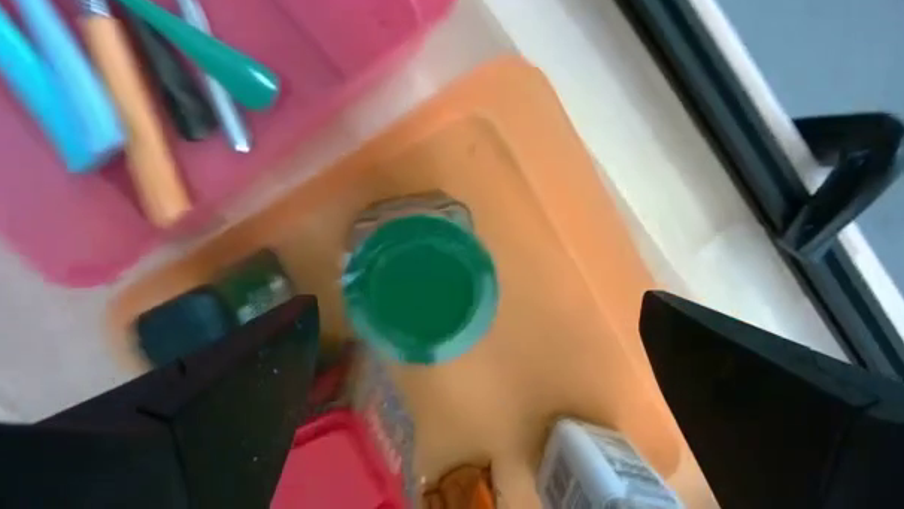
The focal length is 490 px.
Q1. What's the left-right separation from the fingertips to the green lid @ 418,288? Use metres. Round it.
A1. left: 0.02m

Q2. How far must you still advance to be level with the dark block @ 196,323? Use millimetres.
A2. 43mm

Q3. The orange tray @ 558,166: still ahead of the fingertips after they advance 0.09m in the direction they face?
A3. yes

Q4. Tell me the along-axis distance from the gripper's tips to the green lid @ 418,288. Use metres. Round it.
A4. 0.03m

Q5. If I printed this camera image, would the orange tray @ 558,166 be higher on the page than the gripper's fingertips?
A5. yes

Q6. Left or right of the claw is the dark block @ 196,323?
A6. left

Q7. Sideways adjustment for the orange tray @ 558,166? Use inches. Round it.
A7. right: 2in

